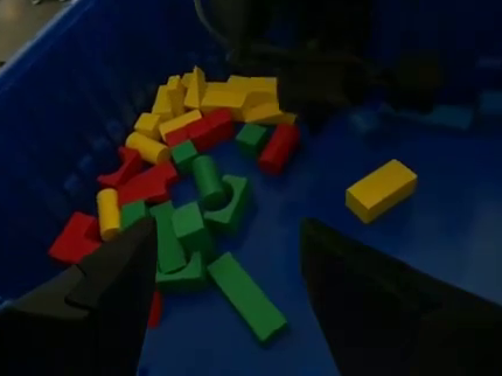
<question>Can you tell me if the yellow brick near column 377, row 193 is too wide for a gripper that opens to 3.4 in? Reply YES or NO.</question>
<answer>NO.</answer>
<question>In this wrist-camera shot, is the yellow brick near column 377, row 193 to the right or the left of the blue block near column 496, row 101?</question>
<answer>Left.</answer>
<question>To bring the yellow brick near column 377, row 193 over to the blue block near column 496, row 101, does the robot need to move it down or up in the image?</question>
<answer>Up.</answer>
